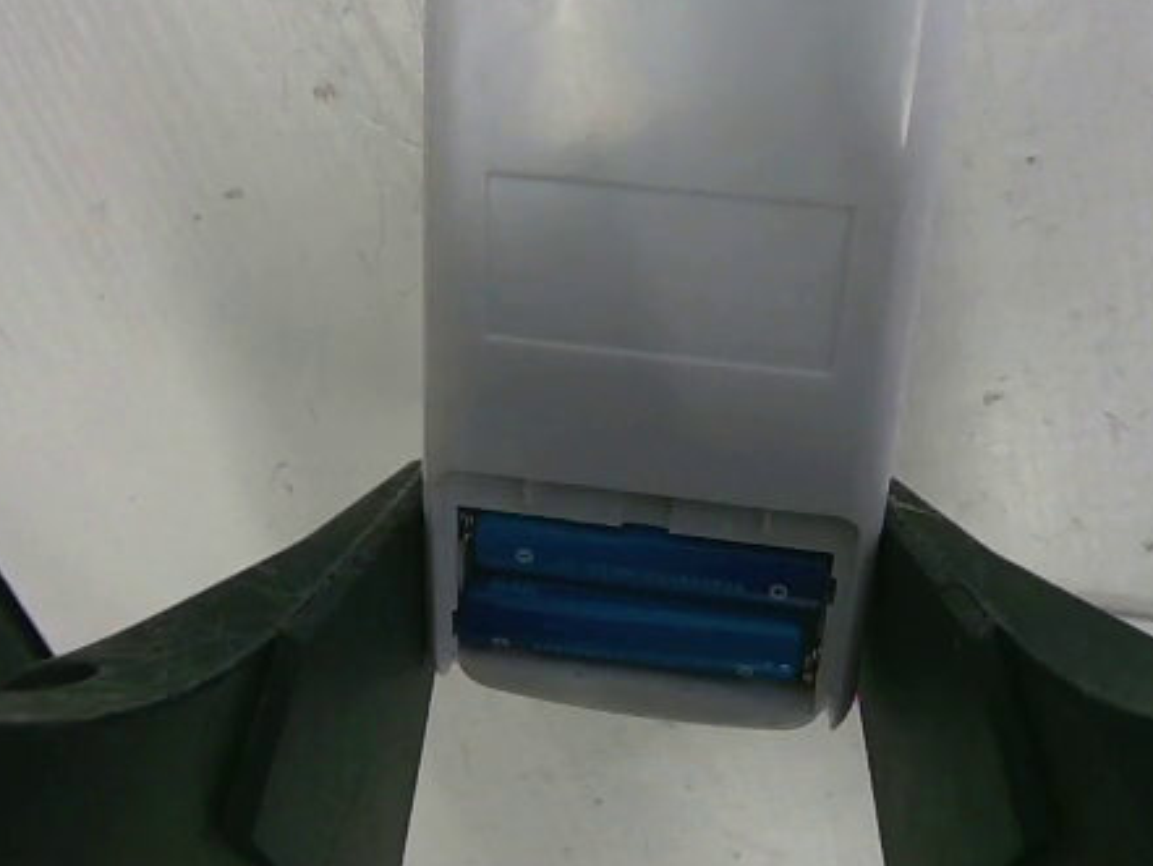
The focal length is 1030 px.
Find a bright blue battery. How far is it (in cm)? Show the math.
Pixel: (644, 561)
Edges: (474, 538), (830, 584)
Size in the image = √((830 - 474)² + (584 - 538)²) = 359 px
Actual size ≈ 4.2 cm
Depth = focal length × actual size / size in the image = 1030 × 4.2 / 359 = 12.1 cm
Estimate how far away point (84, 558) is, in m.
0.178
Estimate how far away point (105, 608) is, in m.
0.182
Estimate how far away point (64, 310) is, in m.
0.158
